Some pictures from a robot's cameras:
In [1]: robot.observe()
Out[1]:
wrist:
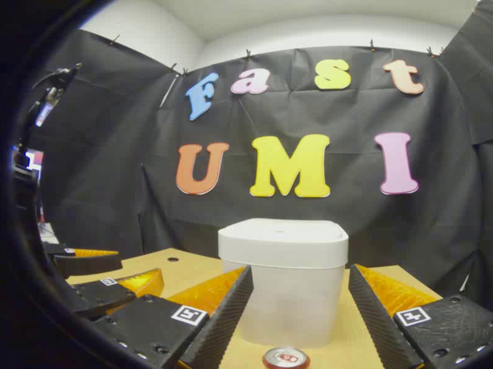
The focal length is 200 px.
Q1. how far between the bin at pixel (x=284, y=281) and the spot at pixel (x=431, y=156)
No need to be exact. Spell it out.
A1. eighty-four centimetres

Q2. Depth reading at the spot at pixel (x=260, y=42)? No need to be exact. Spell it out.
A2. one hundred twenty-eight centimetres

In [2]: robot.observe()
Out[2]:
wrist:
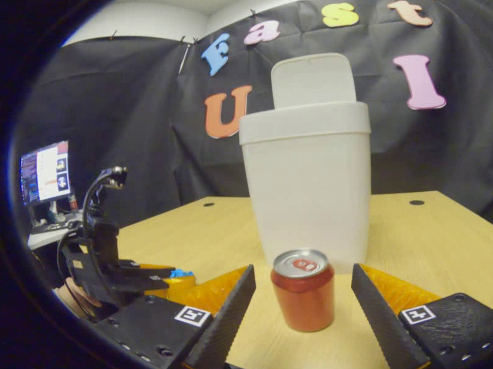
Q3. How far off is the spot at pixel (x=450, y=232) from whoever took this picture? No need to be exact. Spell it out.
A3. twenty-five centimetres

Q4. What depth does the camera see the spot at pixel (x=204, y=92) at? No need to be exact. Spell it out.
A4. one hundred ten centimetres

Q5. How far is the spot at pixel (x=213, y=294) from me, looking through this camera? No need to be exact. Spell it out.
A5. ten centimetres

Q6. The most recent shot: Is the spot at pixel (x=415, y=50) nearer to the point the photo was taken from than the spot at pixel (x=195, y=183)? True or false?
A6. true

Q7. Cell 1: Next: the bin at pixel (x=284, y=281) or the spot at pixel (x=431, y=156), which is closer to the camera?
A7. the bin at pixel (x=284, y=281)

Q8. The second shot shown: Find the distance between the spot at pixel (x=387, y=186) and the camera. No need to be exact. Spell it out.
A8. sixty-five centimetres

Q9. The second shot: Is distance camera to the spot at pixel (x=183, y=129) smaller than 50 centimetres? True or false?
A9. false

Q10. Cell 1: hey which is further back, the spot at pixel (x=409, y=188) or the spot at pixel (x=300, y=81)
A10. the spot at pixel (x=300, y=81)

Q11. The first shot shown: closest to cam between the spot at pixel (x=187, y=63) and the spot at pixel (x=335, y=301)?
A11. the spot at pixel (x=335, y=301)

